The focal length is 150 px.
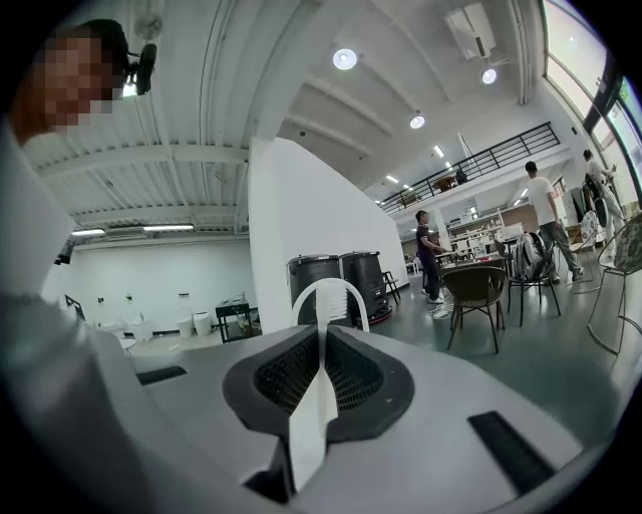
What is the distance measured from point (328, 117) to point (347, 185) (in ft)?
9.379

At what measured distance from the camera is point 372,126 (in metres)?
4.205

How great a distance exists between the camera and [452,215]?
162.39 inches

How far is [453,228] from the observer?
393.5 centimetres

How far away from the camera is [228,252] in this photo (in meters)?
3.929

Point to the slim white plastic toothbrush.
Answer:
[316,401]

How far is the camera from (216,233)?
3806 mm

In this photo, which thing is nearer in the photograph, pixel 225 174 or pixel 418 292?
pixel 225 174

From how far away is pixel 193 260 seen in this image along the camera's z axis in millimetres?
3455

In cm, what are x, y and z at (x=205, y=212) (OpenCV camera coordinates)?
(-251.7, -85.3, 270.4)

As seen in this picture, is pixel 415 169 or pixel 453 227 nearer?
pixel 453 227

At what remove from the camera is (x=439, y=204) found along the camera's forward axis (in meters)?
4.138

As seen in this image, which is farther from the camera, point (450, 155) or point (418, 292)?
point (450, 155)

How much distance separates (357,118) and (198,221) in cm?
559.8

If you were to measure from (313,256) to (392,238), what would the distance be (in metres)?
2.881

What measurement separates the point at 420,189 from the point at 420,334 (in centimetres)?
550.4

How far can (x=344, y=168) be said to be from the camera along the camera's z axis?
5.871 m

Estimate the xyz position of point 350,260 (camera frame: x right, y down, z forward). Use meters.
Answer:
(0.391, 0.117, 2.113)
